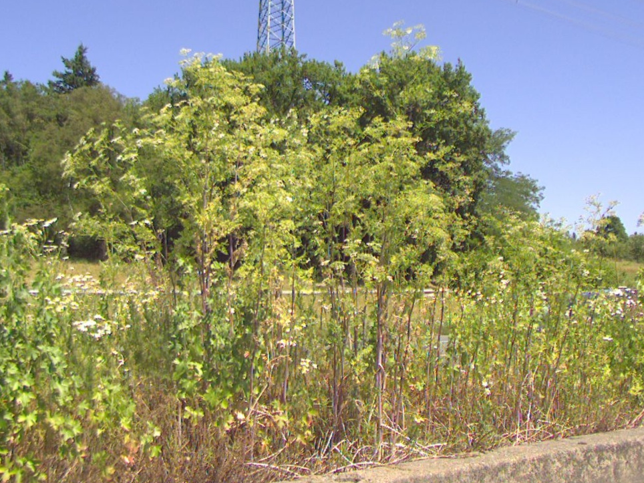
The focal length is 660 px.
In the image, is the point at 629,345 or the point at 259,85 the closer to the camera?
the point at 259,85

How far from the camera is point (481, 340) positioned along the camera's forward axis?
11.8 ft

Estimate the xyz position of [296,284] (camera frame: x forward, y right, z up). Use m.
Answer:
(3.17, -0.13, -0.20)

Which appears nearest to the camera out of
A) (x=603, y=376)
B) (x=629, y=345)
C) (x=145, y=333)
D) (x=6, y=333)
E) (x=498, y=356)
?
(x=6, y=333)

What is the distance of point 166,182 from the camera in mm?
2689

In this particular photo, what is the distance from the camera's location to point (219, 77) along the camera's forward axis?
2.40 m

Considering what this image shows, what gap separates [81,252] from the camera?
64980mm

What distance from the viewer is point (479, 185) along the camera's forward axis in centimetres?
6345

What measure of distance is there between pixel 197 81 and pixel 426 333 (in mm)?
1883

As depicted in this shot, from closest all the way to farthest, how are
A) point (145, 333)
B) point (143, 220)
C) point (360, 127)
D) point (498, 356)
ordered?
point (145, 333), point (360, 127), point (143, 220), point (498, 356)

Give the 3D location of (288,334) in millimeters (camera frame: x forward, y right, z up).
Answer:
(3101, -166, -425)

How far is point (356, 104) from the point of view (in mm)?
2844

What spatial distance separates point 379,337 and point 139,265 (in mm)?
1247

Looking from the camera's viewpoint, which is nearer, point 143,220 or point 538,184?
point 143,220

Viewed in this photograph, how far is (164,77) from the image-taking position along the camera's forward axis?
2345 mm

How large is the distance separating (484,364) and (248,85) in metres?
1.69

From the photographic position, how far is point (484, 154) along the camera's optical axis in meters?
73.5

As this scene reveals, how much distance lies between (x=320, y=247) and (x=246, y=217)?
129cm

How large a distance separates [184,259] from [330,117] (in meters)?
0.93

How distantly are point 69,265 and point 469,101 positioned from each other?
1.97 m

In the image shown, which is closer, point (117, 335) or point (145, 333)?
point (145, 333)

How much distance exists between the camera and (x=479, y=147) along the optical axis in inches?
2521

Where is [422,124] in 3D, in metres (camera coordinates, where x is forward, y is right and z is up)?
(2.96, 0.43, 0.49)
